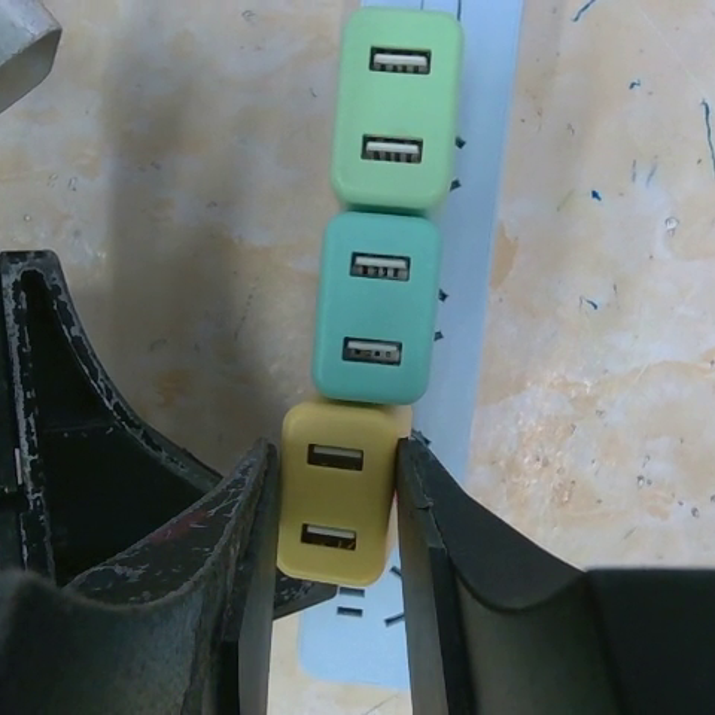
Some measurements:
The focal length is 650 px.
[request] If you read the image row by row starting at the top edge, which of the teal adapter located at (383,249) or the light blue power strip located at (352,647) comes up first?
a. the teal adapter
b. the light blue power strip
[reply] a. the teal adapter
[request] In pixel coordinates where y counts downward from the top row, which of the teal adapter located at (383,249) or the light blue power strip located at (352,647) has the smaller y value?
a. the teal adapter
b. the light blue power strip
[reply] a. the teal adapter
